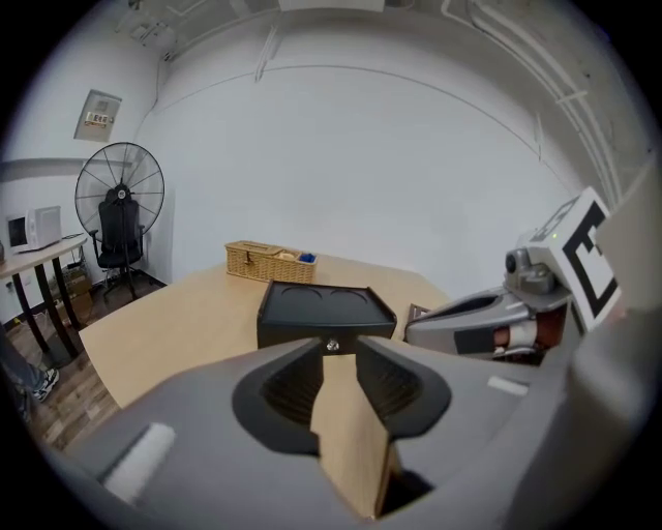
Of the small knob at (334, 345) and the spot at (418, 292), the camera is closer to the small knob at (334, 345).
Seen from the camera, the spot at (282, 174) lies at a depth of 34.7 inches.
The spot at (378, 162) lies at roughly 32.1 inches from the camera.
